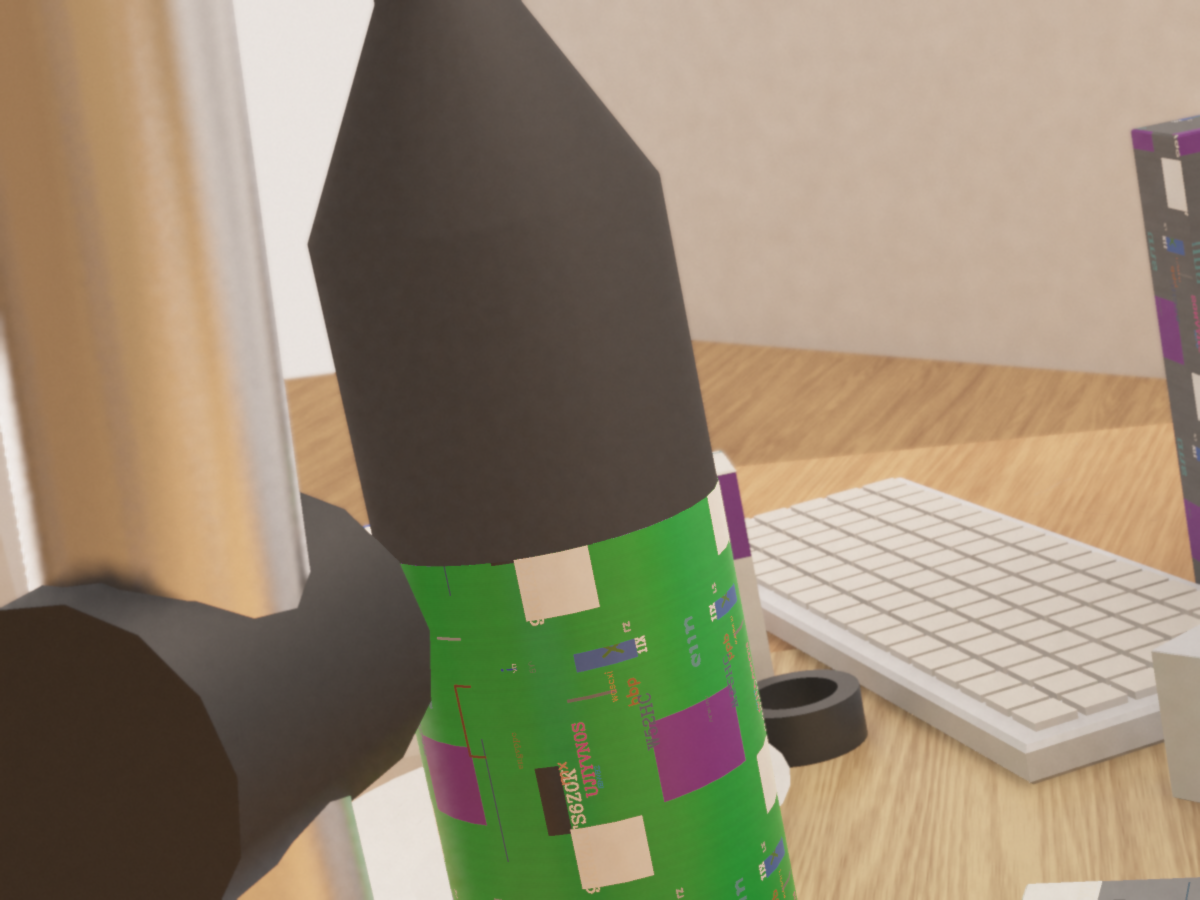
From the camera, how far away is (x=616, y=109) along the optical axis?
5.454 meters

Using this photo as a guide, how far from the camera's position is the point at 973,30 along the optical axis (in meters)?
4.292

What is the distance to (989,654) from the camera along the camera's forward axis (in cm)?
82.1

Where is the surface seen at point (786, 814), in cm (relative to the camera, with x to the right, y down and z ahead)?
(6.2, 12.1, 75.7)

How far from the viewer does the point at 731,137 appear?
5074mm

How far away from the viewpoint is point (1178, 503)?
3.349ft

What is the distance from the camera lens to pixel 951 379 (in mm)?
4454

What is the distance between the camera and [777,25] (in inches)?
189.49

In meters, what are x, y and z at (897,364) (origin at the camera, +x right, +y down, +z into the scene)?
(0.614, -0.176, 4.696)

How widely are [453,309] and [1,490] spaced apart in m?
3.401

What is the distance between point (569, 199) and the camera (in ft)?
1.703

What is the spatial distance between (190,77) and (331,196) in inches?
8.31

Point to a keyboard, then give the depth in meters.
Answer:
[975, 621], 0.864 meters

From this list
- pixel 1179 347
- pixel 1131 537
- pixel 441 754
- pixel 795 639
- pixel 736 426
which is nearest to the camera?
pixel 441 754

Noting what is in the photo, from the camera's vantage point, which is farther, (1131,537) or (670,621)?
(1131,537)

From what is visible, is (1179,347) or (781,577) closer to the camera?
(1179,347)

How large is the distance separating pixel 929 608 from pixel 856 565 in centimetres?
8.3

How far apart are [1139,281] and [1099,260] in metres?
0.102
